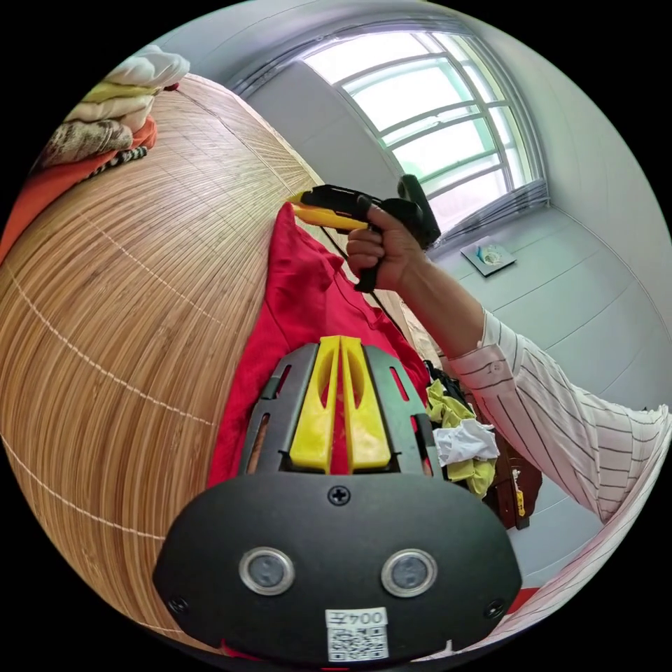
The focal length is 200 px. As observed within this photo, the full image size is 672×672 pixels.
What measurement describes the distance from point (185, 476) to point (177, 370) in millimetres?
78

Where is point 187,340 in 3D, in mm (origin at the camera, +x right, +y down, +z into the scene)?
(-124, -1, 134)

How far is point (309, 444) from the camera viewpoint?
6.5cm

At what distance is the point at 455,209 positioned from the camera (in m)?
2.121

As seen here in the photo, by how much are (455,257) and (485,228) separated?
67.7 centimetres

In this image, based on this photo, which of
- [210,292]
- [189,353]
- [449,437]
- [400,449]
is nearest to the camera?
[400,449]

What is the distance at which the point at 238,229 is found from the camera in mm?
236

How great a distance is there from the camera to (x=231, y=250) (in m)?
0.212

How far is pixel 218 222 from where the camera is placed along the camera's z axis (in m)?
0.201

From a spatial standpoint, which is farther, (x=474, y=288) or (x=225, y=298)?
(x=474, y=288)

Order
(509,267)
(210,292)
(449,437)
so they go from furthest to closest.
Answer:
(509,267)
(449,437)
(210,292)

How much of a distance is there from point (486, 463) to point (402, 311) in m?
1.163

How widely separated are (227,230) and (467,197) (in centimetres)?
318.5

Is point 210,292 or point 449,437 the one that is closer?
point 210,292

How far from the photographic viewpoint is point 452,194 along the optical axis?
6.393 feet

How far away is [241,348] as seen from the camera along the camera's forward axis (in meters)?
0.180

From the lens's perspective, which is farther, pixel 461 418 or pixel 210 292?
pixel 461 418

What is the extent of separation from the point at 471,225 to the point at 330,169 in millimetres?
1991

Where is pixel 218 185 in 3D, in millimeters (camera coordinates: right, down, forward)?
(-188, -244, 214)

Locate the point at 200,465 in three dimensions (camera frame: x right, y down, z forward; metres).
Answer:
(-0.099, 0.089, 0.103)

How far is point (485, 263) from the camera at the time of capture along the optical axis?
197.0 centimetres

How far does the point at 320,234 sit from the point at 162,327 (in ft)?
1.609

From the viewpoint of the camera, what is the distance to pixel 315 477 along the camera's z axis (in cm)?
5.0
